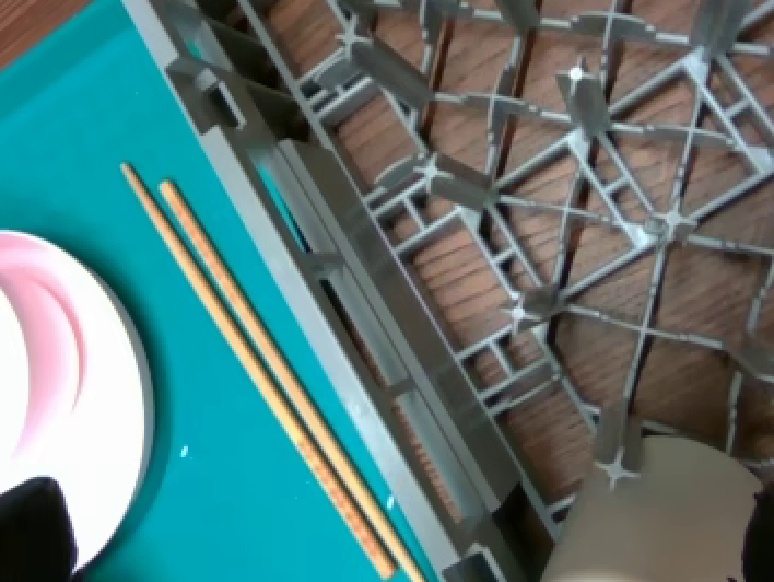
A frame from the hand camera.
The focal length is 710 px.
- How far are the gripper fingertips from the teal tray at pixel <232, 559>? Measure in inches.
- 11.4 in
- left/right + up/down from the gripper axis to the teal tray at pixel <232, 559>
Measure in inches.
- left by 3.4 in, then down by 8.2 in
